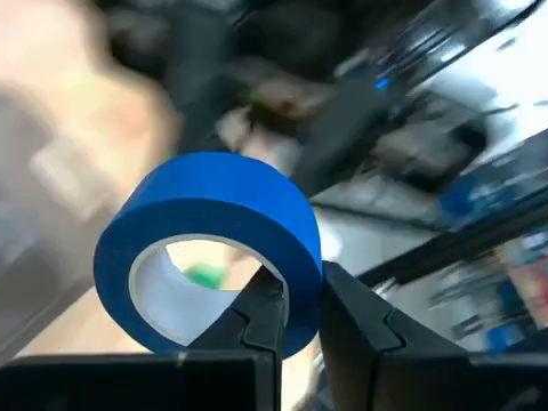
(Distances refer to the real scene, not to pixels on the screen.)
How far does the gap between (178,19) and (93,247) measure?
188mm

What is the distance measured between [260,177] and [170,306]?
5.1 centimetres

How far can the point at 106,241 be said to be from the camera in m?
0.091

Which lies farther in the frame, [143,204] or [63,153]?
[63,153]

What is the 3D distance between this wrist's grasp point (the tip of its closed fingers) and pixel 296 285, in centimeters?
1.7

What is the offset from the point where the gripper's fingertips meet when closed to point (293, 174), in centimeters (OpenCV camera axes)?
(0.1, -3.1, 2.4)

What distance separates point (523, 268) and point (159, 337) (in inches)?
194.30

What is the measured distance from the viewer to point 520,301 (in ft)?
12.809

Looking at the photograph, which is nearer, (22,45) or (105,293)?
(105,293)

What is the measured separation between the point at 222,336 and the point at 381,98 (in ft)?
0.373

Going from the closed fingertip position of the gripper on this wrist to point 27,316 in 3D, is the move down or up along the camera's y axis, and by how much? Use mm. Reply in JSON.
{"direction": "down", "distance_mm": 58}

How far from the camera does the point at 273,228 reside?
0.285ft

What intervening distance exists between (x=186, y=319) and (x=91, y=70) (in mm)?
428

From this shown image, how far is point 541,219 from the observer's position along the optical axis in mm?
465

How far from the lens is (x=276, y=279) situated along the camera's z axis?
9.1 cm

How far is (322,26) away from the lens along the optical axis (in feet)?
0.514

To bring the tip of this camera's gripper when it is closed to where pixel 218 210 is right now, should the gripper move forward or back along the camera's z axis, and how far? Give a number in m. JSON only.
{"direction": "back", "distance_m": 0.024}

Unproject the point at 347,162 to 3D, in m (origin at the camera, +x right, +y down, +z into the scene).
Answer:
(0.030, -0.018, 0.154)

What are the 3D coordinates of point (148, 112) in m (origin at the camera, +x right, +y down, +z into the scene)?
(-0.169, -0.125, 0.492)

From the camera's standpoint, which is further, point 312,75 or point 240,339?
point 312,75

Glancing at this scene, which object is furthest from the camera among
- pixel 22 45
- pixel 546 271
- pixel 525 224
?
pixel 546 271

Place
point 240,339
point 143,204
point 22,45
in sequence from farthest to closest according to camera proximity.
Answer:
point 22,45 → point 143,204 → point 240,339

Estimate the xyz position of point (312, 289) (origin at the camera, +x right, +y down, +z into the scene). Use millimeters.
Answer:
(9, 21, 93)

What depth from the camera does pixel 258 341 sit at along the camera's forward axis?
0.202 ft

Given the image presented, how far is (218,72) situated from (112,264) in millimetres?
86

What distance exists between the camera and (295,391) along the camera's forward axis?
446 millimetres

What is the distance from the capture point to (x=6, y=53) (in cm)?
35.1
